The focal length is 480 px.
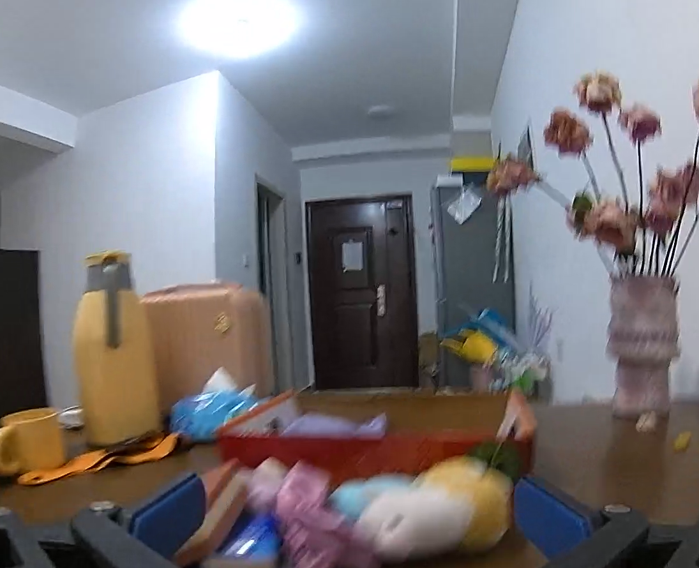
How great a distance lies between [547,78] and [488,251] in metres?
1.55

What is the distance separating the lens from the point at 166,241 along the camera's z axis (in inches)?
123.87

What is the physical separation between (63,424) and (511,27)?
2883 mm

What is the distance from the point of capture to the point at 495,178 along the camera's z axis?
2.173ft

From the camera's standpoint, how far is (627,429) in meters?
0.60

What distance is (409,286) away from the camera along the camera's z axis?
506.6 centimetres

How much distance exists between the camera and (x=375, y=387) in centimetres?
505.9

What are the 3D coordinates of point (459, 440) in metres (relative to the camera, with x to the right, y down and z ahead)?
(0.102, 0.142, 0.413)

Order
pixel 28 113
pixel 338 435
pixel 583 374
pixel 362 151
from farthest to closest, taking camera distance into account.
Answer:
pixel 362 151
pixel 28 113
pixel 583 374
pixel 338 435

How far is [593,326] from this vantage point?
5.076ft

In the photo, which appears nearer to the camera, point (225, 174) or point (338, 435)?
point (338, 435)

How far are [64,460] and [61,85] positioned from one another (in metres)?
3.39

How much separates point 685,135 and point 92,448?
1272mm

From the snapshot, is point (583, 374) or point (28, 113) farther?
point (28, 113)

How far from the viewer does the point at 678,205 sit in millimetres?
582

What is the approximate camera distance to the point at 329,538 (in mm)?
289

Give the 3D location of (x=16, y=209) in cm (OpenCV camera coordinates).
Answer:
(-291.4, -79.4, 343.0)

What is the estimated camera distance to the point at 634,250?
0.67 meters

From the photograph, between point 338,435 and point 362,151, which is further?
point 362,151

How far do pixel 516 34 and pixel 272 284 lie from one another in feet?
9.71

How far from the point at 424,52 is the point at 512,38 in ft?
2.52

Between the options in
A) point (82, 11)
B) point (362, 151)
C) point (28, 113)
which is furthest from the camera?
point (362, 151)

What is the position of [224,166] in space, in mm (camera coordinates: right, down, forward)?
(-894, -871, 3293)
